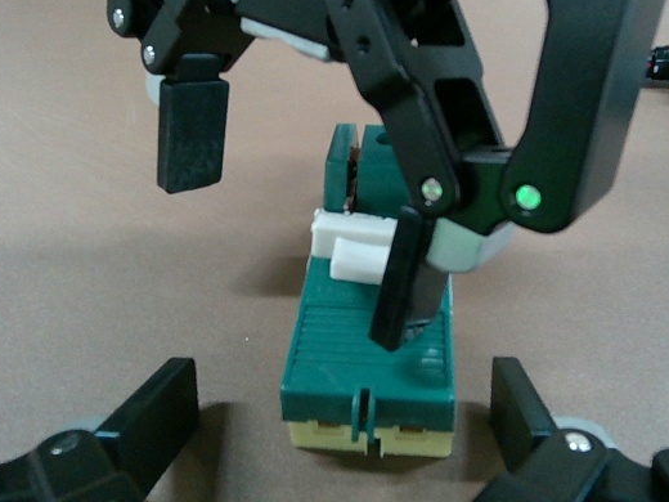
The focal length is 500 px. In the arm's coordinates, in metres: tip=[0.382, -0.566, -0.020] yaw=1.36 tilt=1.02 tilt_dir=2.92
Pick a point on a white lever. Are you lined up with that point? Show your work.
White lever: at (358, 249)
Where the gripper would land if lowered straight down: (344, 387)
Error right in the image ≈ 0.006 m
Error up in the image ≈ 0.007 m
Image right, in the arm's axes = (cos(yaw), sin(yaw)) = (cos(1.36), sin(1.36)) = (0.209, 0.978)
Image up, in the arm's axes = (-sin(yaw), cos(yaw)) = (-0.978, 0.209)
Move = error right × image right + error up × image up = 0.006 × (0.209, 0.978) + 0.007 × (-0.978, 0.209) = (-0.006, 0.007) m
Target = tip + move = (0.382, -0.566) + (-0.006, 0.007) = (0.376, -0.559) m
Length of the move = √((-0.006)² + 0.007²) = 0.009 m
Lined up (within 0.02 m)? 0.009 < 0.02, so yes
